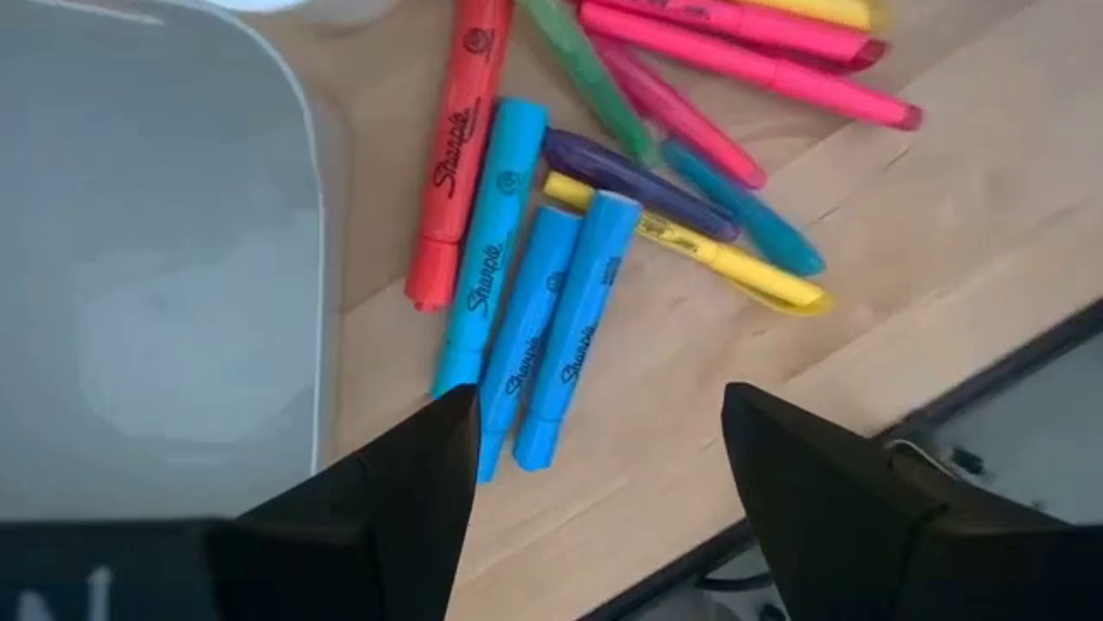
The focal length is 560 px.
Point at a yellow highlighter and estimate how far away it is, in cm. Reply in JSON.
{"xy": [771, 285], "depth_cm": 23.4}
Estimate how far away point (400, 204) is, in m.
0.210
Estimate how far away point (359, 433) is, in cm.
23.8
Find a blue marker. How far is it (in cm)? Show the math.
Position in the image: (519, 118)
Edges: (466, 246), (510, 256)
Apparent size = sqrt((510 - 466)^2 + (256 - 246)^2) = 45 px
Actual size ≈ 1.6 cm
Distance = focal length * actual size / apparent size = 560 * 1.6 / 45 = 19.9 cm
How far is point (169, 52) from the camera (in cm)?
18.0
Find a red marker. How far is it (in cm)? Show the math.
Position in the image: (479, 35)
Edges: (432, 149), (480, 158)
Apparent size = sqrt((480 - 432)^2 + (158 - 149)^2) = 49 px
Actual size ≈ 1.6 cm
Distance = focal length * actual size / apparent size = 560 * 1.6 / 49 = 18.3 cm
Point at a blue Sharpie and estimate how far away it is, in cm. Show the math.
Position in the image: (514, 354)
Edges: (497, 338), (539, 352)
Apparent size = sqrt((539 - 497)^2 + (352 - 338)^2) = 44 px
Actual size ≈ 1.8 cm
Distance = focal length * actual size / apparent size = 560 * 1.8 / 44 = 22.9 cm
